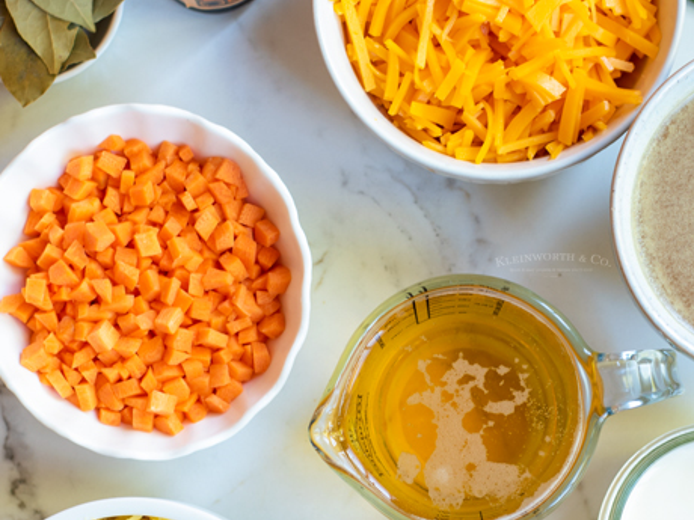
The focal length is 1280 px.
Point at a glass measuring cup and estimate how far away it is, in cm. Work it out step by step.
Position in the image: (472, 406)
Edges: (310, 433), (672, 370)
Span in pixels = √((672 − 310)² + (433 − 370)²) = 367 px
True span ≈ 15.2 cm
Depth = focal length × true span ÷ span in pixels = 1280 × 15.2 ÷ 367 = 53.0 cm
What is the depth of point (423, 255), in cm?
56.5
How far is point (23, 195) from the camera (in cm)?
51.6
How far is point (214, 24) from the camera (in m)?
0.557
